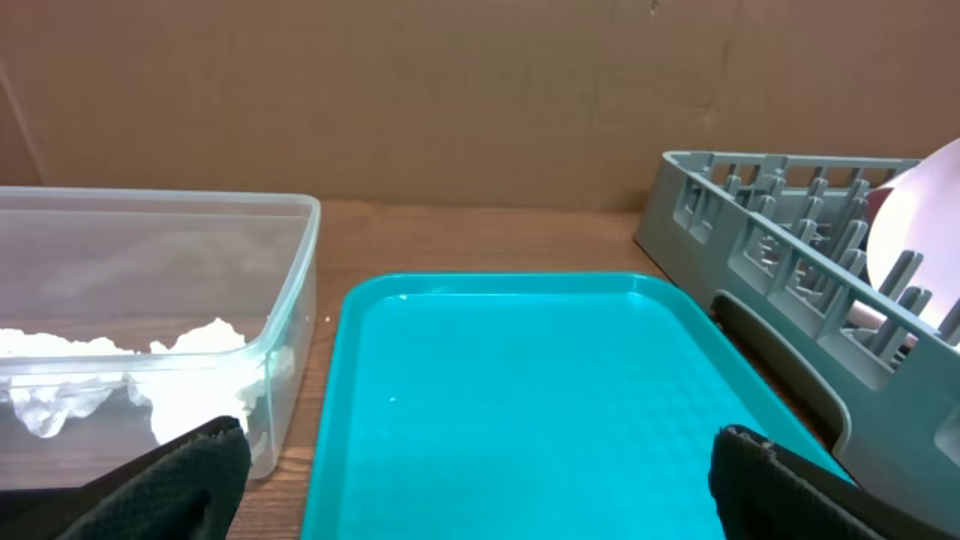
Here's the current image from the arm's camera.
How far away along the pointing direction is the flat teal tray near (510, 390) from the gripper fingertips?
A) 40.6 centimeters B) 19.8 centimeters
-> B
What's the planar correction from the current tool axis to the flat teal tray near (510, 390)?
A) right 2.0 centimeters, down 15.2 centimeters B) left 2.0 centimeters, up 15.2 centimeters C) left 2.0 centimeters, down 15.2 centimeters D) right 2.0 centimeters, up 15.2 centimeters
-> A
